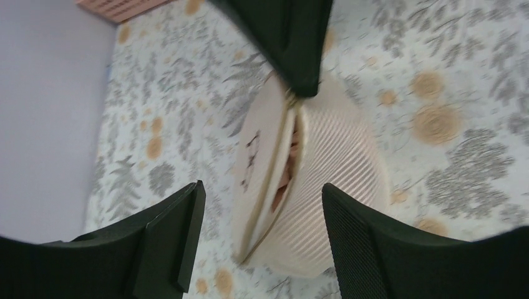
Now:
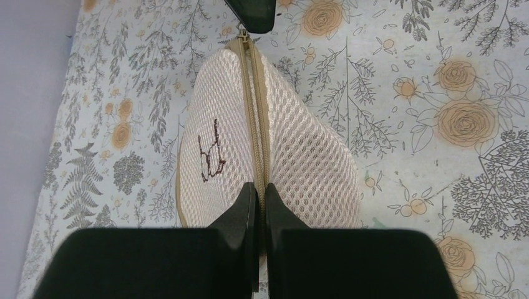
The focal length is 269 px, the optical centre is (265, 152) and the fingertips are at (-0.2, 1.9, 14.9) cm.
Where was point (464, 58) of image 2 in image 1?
[432, 70]
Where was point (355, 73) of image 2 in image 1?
[345, 87]
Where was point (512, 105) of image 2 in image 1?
[472, 108]
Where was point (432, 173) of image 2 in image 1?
[410, 167]
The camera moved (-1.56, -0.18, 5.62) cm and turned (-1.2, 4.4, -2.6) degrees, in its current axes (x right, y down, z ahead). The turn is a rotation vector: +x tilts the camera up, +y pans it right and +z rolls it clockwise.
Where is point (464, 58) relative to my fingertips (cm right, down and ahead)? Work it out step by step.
Same point in image 1: (432, 70)
Lens distortion: small
With the camera's turn undone = (432, 70) rotated by (1.2, -4.4, 2.6) degrees = (409, 74)
Shift in x = 409 − 464 = -55 px
Pixels from centre = 409 − 265 = 144 px
Depth = (focal length × move right − pixels from centre × move ahead) / shift = (269 × (-1.56) − 144 × 5.62) / (-55) = (-419.64 − 809.28) / (-55) = -1228.92 / (-55) = 22.3 cm
Right of the camera ≈ 16.7 cm
Down from the camera ≈ -8.0 cm
Offset = (right, down, depth) − fingertips = (16.7, -8.0, 22.3) − (-0.2, 1.9, 14.9) = (16.9, -9.9, 7.4) cm
Between the fingers? no
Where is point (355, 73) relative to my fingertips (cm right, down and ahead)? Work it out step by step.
Same point in image 1: (345, 87)
Lens distortion: small
With the camera's turn undone = (345, 87) rotated by (1.2, -4.4, 2.6) degrees = (326, 86)
Shift in x = 326 − 355 = -29 px
Pixels from centre = 326 − 265 = 61 px
Depth = (focal length × move right − pixels from centre × move ahead) / shift = (269 × (-1.56) − 61 × 5.62) / (-29) = (-419.64 − 342.82) / (-29) = -762.46 / (-29) = 26.3 cm
Right of the camera = (x − centre x) × depth / focal length = (355 − 265) × 26.3 / 269 = 8.8 cm
Down from the camera = (y − centre y) × depth / focal length = (73 − 152) × 26.3 / 269 = -7.7 cm
Offset = (right, down, depth) − fingertips = (8.8, -7.7, 26.3) − (-0.2, 1.9, 14.9) = (9.0, -9.6, 11.4) cm
Between the fingers? no
